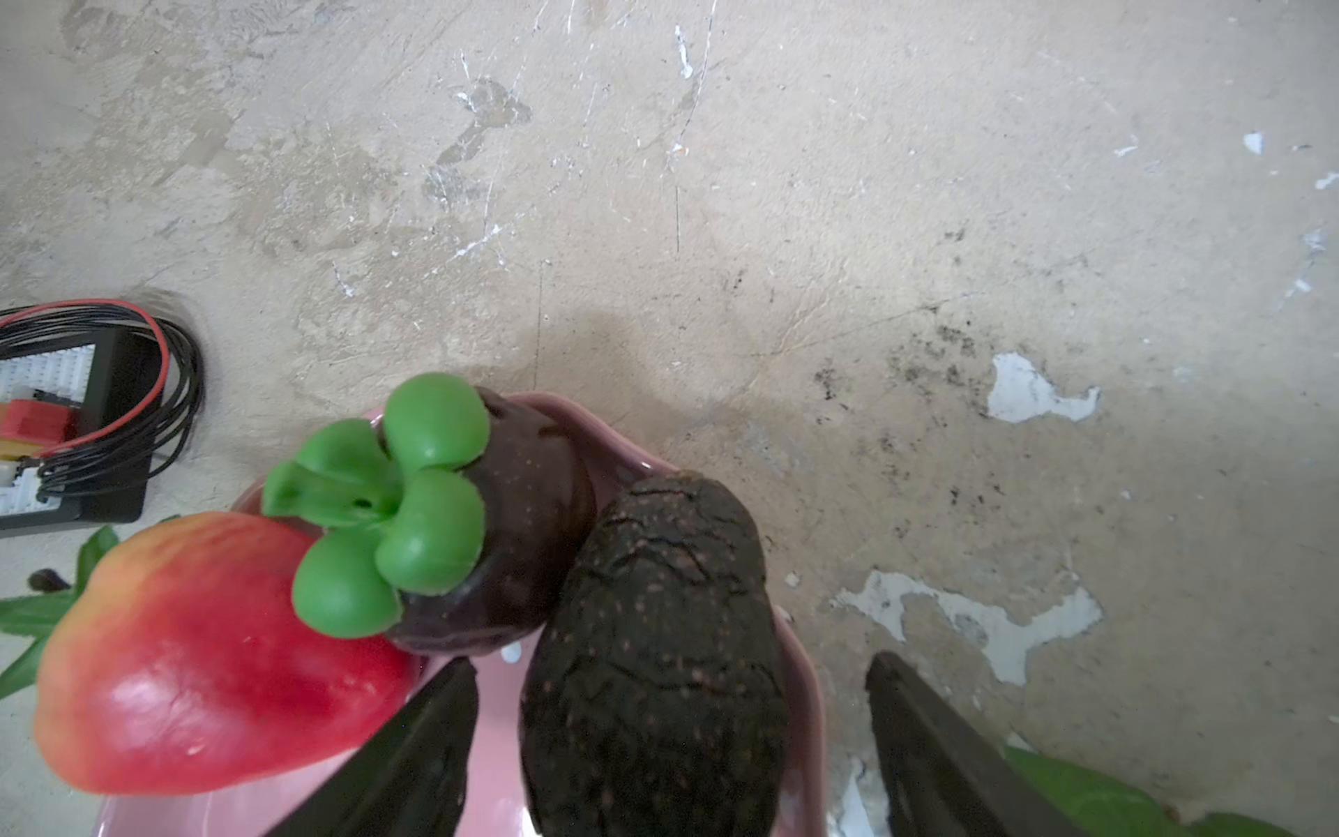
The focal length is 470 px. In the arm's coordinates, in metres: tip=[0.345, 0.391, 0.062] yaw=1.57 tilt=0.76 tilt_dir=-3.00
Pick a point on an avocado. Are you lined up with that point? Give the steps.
Avocado: at (656, 653)
Spot straight below the gripper: (669, 685)
Error right in the image ≈ 0.001 m
Error up in the image ≈ 0.009 m
Image right, in the arm's axes = (cos(yaw), sin(yaw)) = (cos(1.57), sin(1.57)) = (0.001, 1.000)
Image up, in the arm's axes = (-sin(yaw), cos(yaw)) = (-1.000, 0.001)
Move = error right × image right + error up × image up = 0.001 × (0.001, 1.000) + 0.009 × (-1.000, 0.001) = (-0.009, 0.001) m
New position = tip + move = (0.345, 0.391) + (-0.009, 0.001) = (0.336, 0.392) m
Length of the move = √((-0.009)² + 0.001²) = 0.009 m
Lined up (within 0.02 m)? 0.009 < 0.02, so yes
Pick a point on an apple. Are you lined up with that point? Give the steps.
Apple: at (197, 660)
Spot straight below the gripper: (669, 685)
Error right in the image ≈ -0.101 m
Error up in the image ≈ 0.004 m
Image right, in the arm's axes = (cos(yaw), sin(yaw)) = (cos(1.57), sin(1.57)) = (0.001, 1.000)
Image up, in the arm's axes = (-sin(yaw), cos(yaw)) = (-1.000, 0.001)
Move = error right × image right + error up × image up = -0.101 × (0.001, 1.000) + 0.004 × (-1.000, 0.001) = (-0.004, -0.101) m
New position = tip + move = (0.345, 0.391) + (-0.004, -0.101) = (0.341, 0.290) m
Length of the move = √((-0.004)² + (-0.101)²) = 0.101 m
Lined up (within 0.02 m)? 0.101 ≥ 0.02, so no
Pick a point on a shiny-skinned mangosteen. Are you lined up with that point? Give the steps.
Shiny-skinned mangosteen: at (520, 521)
Spot straight below the gripper: (669, 685)
Error right in the image ≈ -0.028 m
Error up in the image ≈ 0.030 m
Image right, in the arm's axes = (cos(yaw), sin(yaw)) = (cos(1.57), sin(1.57)) = (0.001, 1.000)
Image up, in the arm's axes = (-sin(yaw), cos(yaw)) = (-1.000, 0.001)
Move = error right × image right + error up × image up = -0.028 × (0.001, 1.000) + 0.030 × (-1.000, 0.001) = (-0.030, -0.028) m
New position = tip + move = (0.345, 0.391) + (-0.030, -0.028) = (0.315, 0.363) m
Length of the move = √((-0.030)² + (-0.028)²) = 0.041 m
Lined up (within 0.02 m)? 0.041 ≥ 0.02, so no
